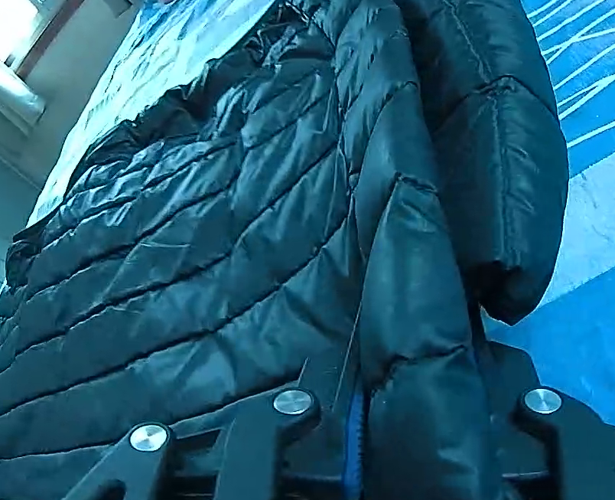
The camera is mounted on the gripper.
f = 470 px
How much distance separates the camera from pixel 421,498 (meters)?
0.072 m
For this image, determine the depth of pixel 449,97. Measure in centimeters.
12.9 cm
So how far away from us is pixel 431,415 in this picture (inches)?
3.1 in
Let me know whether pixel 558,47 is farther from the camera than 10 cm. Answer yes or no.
Yes
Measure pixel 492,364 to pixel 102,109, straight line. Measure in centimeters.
94.9 cm
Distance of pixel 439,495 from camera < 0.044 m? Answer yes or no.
No
